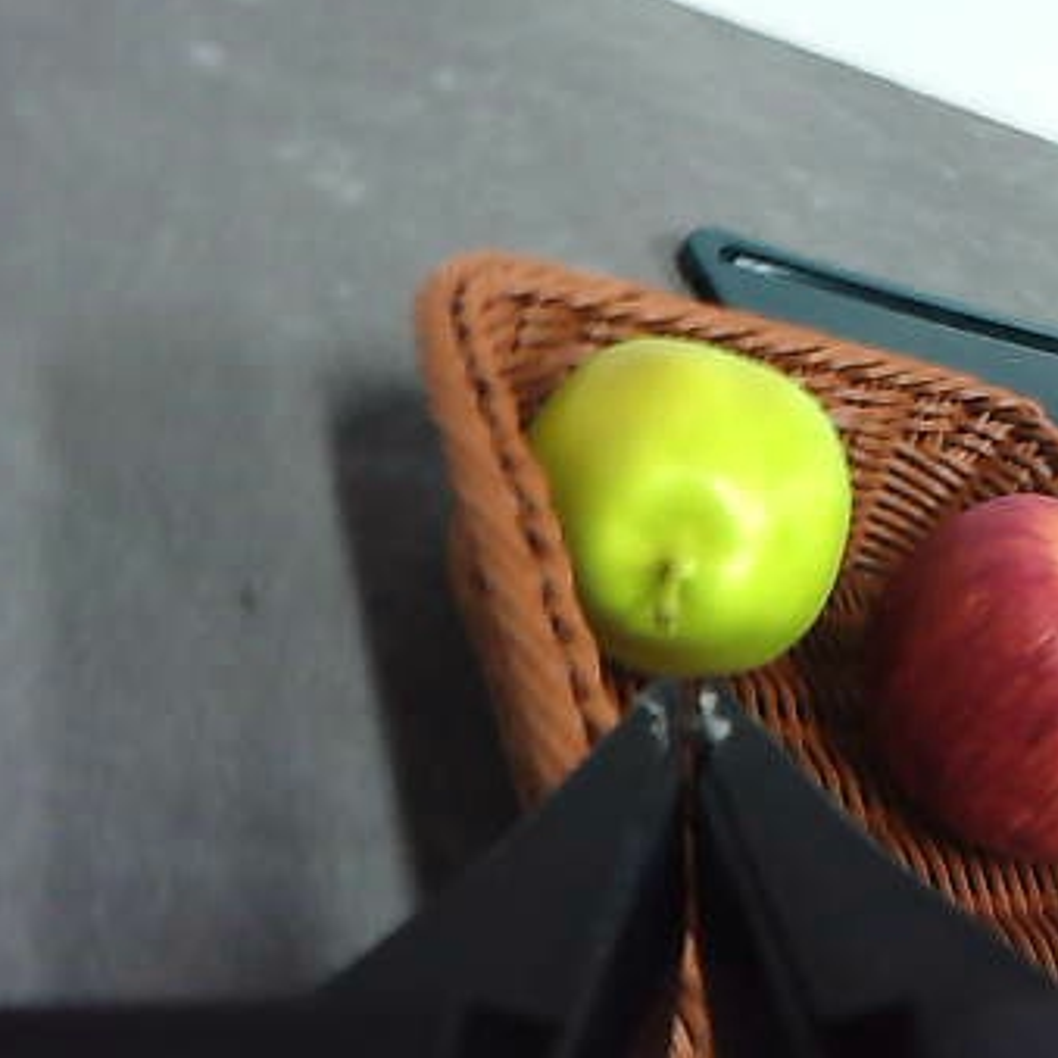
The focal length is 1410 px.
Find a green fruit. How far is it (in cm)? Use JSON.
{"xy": [697, 463], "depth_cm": 26.5}
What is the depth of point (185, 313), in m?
0.362
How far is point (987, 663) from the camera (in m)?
0.282
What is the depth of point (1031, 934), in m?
0.303
